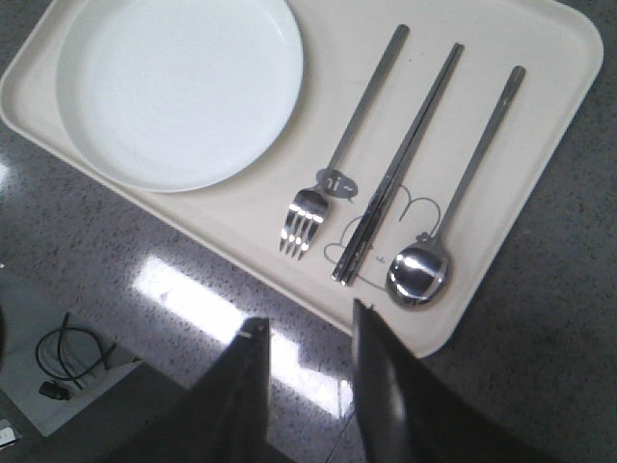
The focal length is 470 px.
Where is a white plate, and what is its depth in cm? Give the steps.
Pixel: (178, 89)
Endpoints: (57, 95), (297, 95)
Apparent size = 297 − 57 = 240 px
True size ≈ 18.0 cm
Distance = focal length × true size / apparent size = 470 × 18.0 / 240 = 35.2 cm
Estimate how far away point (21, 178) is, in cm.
36.4
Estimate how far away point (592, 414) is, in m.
0.290
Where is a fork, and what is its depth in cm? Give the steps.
Pixel: (309, 206)
Endpoints: (286, 253), (401, 24)
Apparent size = √((401 − 286)² + (253 − 24)²) = 256 px
True size ≈ 18.5 cm
Distance = focal length × true size / apparent size = 470 × 18.5 / 256 = 34.0 cm
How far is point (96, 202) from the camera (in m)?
0.354
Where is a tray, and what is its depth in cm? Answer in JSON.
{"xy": [234, 216], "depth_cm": 33.6}
